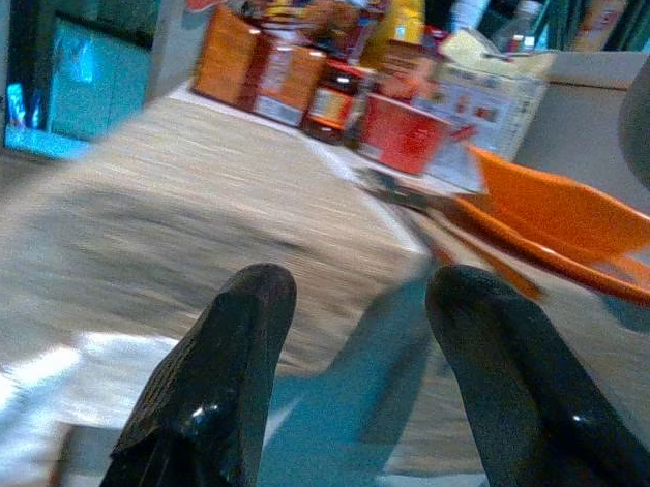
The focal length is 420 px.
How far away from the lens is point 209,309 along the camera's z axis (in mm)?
78

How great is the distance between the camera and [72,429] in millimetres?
233

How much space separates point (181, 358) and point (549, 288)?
28.4cm

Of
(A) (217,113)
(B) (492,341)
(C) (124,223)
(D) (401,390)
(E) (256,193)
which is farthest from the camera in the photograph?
(A) (217,113)

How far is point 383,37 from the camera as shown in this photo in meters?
0.635

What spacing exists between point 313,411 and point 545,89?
0.665 metres

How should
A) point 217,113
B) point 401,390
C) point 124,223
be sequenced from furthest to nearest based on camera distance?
point 217,113
point 401,390
point 124,223

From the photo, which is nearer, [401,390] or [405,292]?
[405,292]

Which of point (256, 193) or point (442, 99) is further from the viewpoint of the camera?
point (442, 99)

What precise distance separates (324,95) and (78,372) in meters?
0.478

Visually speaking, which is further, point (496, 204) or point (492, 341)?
point (496, 204)

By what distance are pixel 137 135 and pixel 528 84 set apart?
0.529 meters

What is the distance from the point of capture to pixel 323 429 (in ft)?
1.065

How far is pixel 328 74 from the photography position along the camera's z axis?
58.5cm

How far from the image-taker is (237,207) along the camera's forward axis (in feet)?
0.702

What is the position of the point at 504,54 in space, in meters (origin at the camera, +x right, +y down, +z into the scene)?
(0.266, -0.281, 0.620)

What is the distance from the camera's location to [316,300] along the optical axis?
24.0cm

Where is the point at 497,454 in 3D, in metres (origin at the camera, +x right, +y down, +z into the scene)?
(0.030, 0.037, 0.073)

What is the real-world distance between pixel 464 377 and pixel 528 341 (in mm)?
25

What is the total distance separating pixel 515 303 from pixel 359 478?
0.347 meters

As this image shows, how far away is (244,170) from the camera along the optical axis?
287 mm

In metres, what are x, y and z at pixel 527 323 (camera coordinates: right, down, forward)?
(0.035, 0.014, 0.072)

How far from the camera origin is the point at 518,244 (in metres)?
0.317
